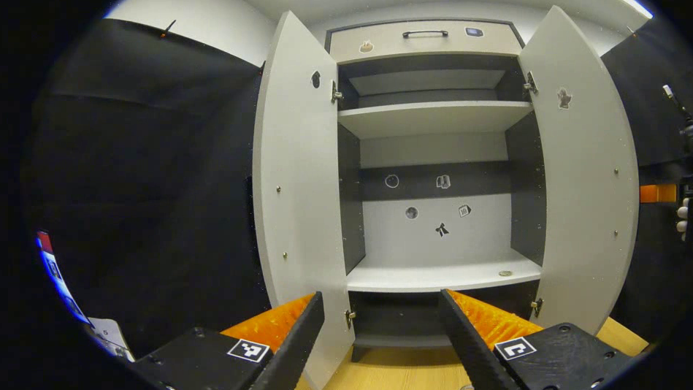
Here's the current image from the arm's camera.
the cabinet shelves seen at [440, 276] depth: 47.8 centimetres
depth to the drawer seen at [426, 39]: 41.5 centimetres
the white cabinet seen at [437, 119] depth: 51.9 centimetres
